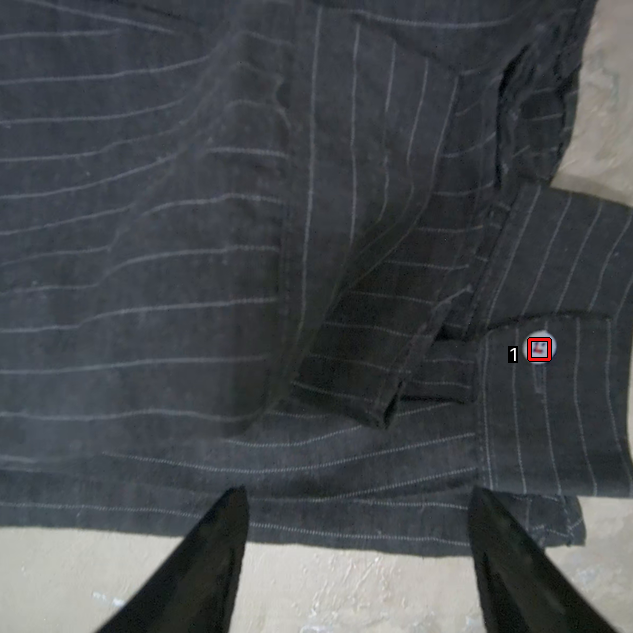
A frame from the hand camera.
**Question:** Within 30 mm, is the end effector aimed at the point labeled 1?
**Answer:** no

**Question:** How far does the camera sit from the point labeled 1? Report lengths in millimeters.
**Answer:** 130 mm

